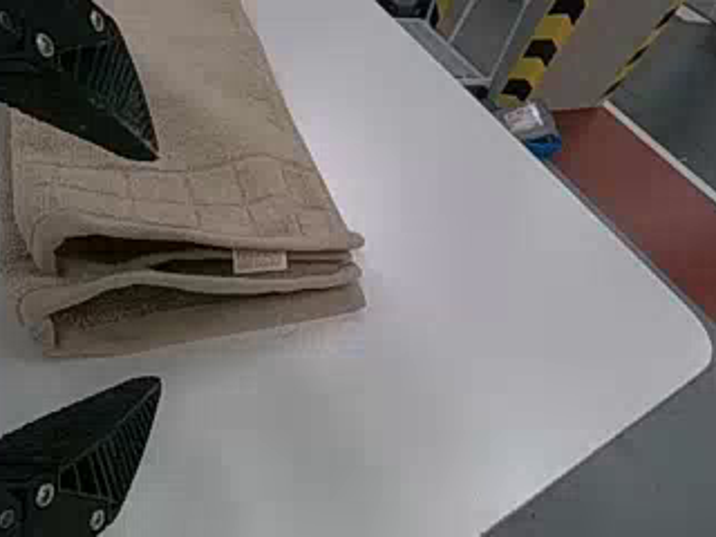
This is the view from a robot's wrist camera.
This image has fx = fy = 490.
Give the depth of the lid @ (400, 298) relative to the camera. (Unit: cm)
Can't see any lid
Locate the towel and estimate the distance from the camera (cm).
(189, 202), 25.0 centimetres
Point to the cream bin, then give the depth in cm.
Not in the image
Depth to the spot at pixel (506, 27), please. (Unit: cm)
216.2 centimetres
